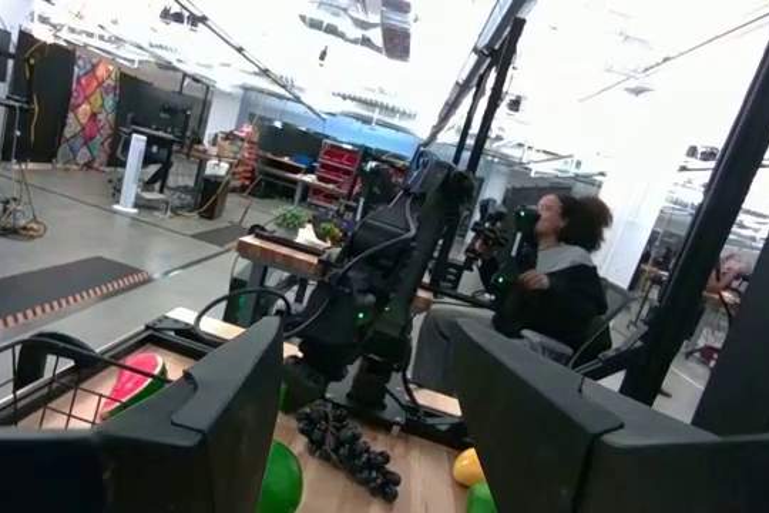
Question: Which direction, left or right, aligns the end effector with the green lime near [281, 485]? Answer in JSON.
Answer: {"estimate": "left"}

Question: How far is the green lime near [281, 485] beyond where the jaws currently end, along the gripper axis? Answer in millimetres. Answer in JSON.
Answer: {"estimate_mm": 257}

